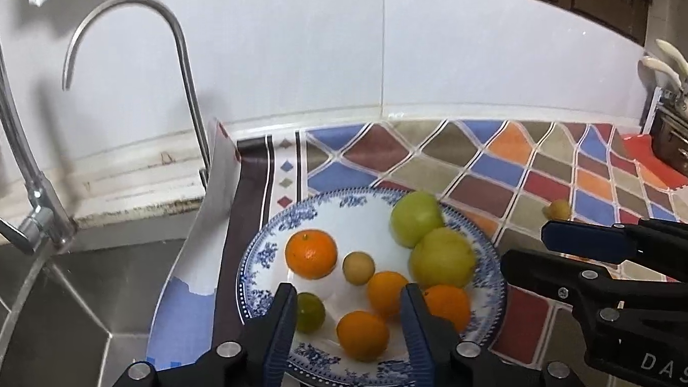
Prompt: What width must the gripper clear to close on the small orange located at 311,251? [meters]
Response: It's about 0.041 meters across.

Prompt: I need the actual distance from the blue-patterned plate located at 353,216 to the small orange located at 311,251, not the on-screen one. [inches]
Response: About 3.3 inches.

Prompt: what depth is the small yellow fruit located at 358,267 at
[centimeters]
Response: 23.7 centimeters from the camera.

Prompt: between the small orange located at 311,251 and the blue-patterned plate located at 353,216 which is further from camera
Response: The blue-patterned plate is the farther one.

